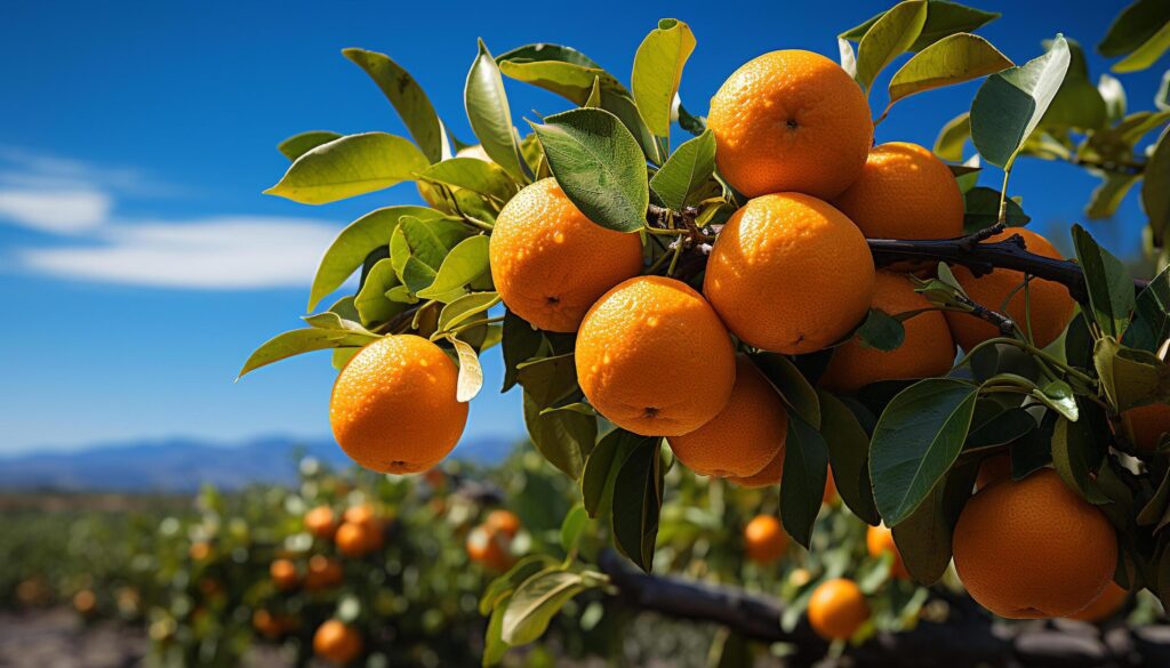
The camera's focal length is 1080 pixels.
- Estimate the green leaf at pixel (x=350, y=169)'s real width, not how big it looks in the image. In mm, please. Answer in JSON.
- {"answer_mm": 31}
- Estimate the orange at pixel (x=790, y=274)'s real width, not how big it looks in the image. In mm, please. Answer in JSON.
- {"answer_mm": 69}
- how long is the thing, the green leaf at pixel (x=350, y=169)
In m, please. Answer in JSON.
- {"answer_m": 0.084}
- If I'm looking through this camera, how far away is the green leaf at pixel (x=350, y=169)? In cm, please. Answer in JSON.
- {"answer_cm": 56.0}
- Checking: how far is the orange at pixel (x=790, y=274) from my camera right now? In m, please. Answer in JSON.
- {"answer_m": 0.442}
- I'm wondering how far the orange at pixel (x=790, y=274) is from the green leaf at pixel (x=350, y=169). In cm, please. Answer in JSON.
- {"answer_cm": 24.5}
